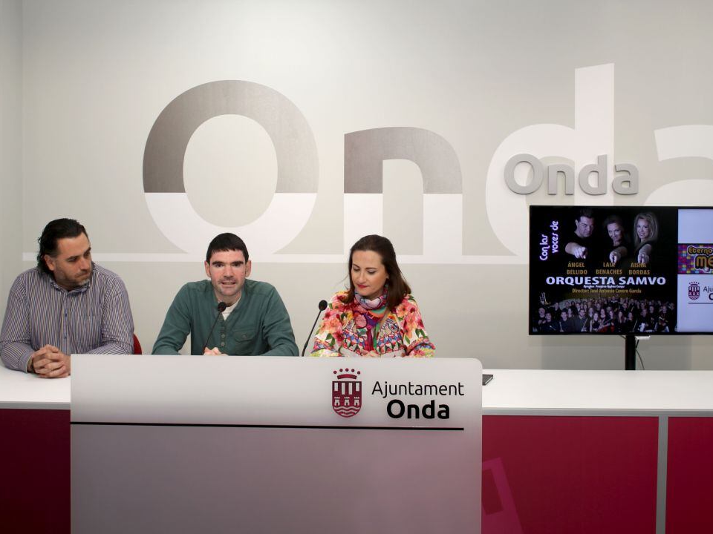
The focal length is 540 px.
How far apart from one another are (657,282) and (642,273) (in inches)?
3.0

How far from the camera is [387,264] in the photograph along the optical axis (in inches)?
92.7

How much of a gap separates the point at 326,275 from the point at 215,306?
93cm

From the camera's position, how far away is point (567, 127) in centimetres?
314

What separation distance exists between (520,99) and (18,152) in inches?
119

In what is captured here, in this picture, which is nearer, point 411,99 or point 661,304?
point 661,304

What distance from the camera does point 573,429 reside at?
1562 millimetres

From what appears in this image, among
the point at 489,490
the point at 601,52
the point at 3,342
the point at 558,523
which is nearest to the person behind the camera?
the point at 489,490

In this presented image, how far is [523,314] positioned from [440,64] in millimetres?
1571

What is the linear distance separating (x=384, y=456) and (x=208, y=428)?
19 centimetres

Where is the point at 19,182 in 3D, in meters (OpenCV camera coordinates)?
(-2.04, -0.51, 3.30)

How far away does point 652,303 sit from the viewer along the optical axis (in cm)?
225

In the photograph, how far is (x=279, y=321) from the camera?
2.45m

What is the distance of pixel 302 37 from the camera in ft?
10.5

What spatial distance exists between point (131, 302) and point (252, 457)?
10.1 ft

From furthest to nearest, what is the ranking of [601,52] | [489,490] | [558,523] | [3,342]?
1. [601,52]
2. [3,342]
3. [558,523]
4. [489,490]

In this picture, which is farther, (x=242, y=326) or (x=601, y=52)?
(x=601, y=52)

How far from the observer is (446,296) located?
128 inches

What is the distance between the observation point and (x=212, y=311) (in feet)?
8.13

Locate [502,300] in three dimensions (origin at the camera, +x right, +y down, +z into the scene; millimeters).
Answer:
(881, 199, 3243)

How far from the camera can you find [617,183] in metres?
3.13

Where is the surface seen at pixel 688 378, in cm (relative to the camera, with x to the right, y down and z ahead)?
(130, 44, 209)

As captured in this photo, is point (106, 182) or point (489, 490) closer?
point (489, 490)
